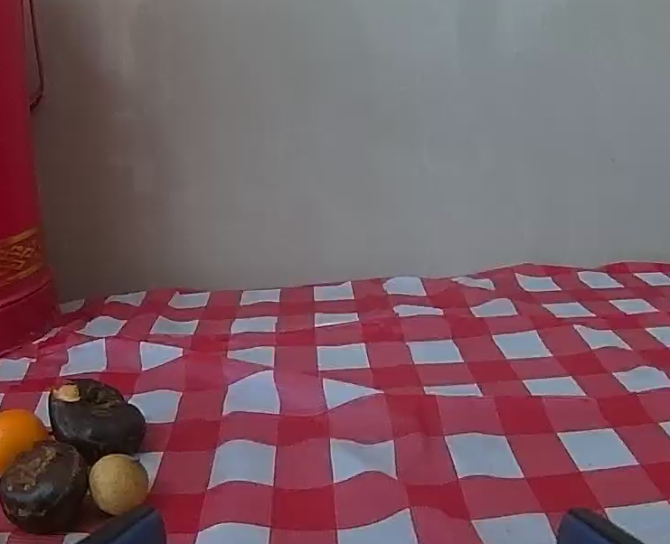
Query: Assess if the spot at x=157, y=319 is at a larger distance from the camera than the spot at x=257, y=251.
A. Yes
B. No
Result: B
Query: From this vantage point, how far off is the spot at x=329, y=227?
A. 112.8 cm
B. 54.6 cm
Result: B
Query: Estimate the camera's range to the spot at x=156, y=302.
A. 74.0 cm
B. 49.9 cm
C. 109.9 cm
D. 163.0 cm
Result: B
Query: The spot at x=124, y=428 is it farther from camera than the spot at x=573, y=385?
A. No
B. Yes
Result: A
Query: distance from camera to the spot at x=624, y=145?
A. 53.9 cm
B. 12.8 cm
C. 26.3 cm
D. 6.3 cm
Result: A
